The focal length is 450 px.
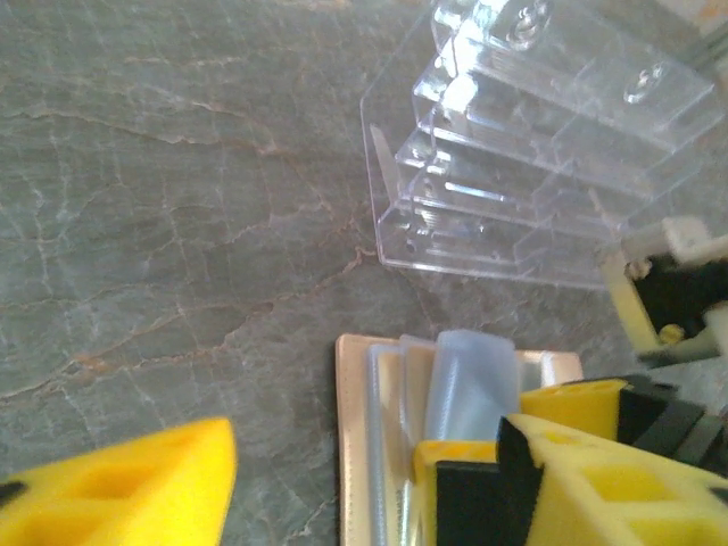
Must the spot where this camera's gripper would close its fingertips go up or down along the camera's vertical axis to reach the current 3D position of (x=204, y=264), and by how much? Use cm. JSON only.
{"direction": "up", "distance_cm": 3.9}

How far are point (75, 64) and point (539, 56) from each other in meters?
0.216

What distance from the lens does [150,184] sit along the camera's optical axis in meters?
0.183

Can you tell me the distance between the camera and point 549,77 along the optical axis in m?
0.233

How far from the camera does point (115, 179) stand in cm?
17.7

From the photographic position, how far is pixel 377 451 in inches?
7.47

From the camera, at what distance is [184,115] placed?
0.201m

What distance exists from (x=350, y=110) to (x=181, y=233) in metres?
0.125

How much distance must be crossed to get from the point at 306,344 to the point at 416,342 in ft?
0.181

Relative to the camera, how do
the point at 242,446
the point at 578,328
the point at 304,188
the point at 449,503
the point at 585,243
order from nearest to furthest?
1. the point at 449,503
2. the point at 242,446
3. the point at 304,188
4. the point at 578,328
5. the point at 585,243

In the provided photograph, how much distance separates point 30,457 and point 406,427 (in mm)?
137

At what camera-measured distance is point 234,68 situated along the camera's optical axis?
0.225 m

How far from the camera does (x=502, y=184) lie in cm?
25.5

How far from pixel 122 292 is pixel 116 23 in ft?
0.422

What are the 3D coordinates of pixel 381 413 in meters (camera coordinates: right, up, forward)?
(0.010, -0.061, 0.196)

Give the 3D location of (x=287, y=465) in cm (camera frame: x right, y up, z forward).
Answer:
(-2.7, -7.3, 17.0)

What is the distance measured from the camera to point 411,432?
19.7 centimetres

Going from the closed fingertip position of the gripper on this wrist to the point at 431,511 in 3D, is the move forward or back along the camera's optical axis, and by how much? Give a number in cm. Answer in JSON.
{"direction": "forward", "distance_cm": 5.1}

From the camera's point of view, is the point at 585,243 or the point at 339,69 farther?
the point at 585,243

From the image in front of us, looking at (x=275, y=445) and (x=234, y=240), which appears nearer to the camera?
(x=275, y=445)

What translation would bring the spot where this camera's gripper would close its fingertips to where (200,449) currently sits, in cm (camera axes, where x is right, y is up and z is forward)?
(-2.9, 0.3, -1.4)

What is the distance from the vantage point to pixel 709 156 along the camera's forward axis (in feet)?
1.692

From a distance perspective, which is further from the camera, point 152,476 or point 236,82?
point 236,82

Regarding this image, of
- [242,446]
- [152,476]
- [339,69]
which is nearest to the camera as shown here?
[152,476]

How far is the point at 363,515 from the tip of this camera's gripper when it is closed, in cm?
10.3

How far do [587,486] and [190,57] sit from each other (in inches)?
9.13

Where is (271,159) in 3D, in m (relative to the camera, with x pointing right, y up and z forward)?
(-0.042, 0.055, 0.216)
